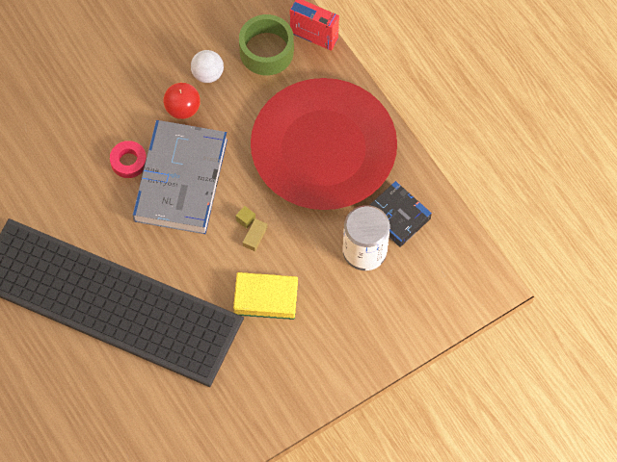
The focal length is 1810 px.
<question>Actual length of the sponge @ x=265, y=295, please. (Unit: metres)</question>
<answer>0.10</answer>
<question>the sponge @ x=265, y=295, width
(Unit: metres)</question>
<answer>0.07</answer>
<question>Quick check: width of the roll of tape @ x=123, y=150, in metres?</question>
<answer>0.06</answer>
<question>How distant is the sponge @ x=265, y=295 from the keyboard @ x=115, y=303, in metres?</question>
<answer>0.25</answer>
